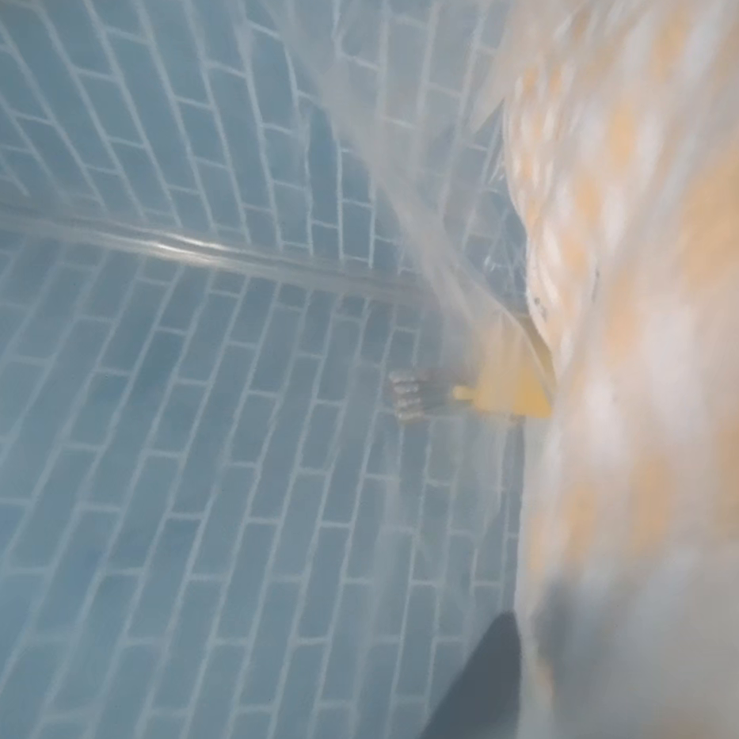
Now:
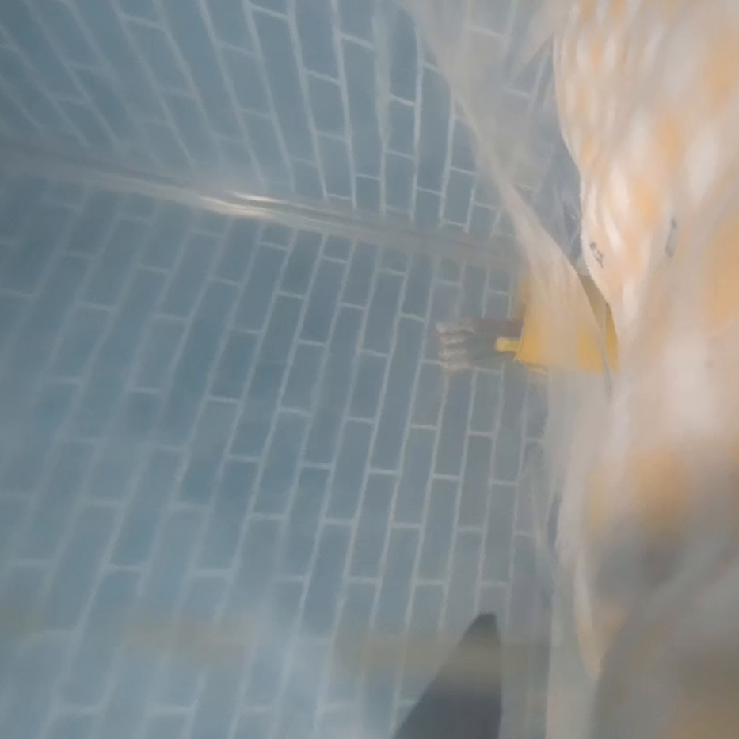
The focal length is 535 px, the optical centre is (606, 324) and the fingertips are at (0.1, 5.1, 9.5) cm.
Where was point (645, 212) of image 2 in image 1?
[575, 265]
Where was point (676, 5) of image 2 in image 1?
[593, 82]
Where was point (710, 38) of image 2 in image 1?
[611, 110]
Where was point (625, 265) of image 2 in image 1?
[562, 316]
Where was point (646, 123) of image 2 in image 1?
[567, 185]
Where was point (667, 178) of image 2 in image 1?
[589, 234]
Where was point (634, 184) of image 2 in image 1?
[563, 240]
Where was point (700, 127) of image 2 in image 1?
[609, 187]
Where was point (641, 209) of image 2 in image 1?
[571, 263]
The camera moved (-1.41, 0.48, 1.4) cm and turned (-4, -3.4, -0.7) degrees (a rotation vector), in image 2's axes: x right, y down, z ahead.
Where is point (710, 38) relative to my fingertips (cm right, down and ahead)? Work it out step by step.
Match in image 1: (611, 110)
Lens distortion: small
With the camera's turn undone = (611, 110) rotated by (4, 3.4, 0.7) degrees = (646, 65)
Parallax in x = 646 - 710 = -64 px
Pixels from centre = 646 - 606 = 40 px
Depth = (focal length * move right - pixels from centre * move ahead) / parallax = (535 * (-1.41) - 40 * 1.4) / (-64) = (-754.35 - 56) / (-64) = -810.35 / (-64) = 12.7 cm
Right of the camera ~ 2.5 cm
Down from the camera ~ -6.3 cm
From the fingertips = (right, down, depth) - fingertips = (2.5, -6.3, 12.7) - (0.1, 5.1, 9.5) = (2.4, -11.4, 3.2) cm
Would the fingertips close on that exact spot? no
